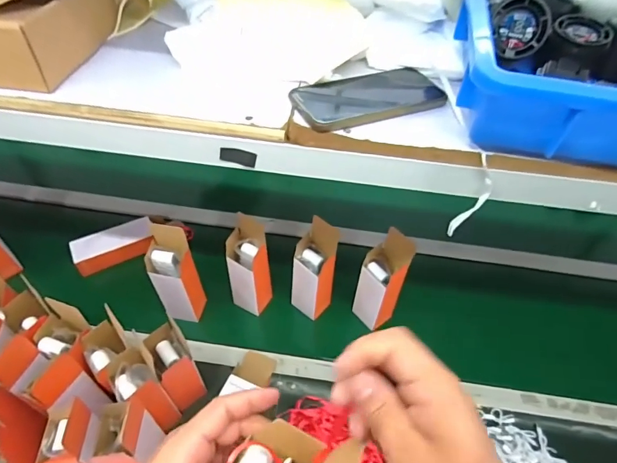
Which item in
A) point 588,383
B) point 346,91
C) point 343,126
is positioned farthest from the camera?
point 588,383

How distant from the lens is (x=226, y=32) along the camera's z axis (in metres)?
0.468

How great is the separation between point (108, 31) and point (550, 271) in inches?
54.76

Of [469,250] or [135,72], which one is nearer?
[135,72]

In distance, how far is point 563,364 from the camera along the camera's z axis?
135.9cm

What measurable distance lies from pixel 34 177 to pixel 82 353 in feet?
3.850

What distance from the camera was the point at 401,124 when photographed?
1.380 ft

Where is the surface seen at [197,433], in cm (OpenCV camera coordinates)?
(-8.0, 14.5, 29.8)

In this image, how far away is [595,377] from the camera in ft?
4.186

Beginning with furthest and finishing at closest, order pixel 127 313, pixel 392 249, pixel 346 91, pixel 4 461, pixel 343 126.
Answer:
pixel 127 313 → pixel 392 249 → pixel 4 461 → pixel 346 91 → pixel 343 126

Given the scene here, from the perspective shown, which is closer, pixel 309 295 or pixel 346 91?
pixel 346 91

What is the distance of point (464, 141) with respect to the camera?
40.2cm

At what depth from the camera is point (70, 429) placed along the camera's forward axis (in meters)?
0.527

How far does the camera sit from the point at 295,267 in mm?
784

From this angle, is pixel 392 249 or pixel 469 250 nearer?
pixel 392 249

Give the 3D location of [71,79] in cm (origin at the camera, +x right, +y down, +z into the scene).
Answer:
(-25.2, -16.2, 44.0)

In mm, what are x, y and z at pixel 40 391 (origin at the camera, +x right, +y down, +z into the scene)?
(-361, 216, 559)

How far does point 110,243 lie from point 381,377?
84.5 cm

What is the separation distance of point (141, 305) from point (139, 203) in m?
0.248

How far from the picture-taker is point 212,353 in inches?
32.04

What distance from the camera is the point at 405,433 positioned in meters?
0.243

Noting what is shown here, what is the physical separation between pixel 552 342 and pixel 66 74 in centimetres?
152.7

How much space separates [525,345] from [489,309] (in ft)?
0.559
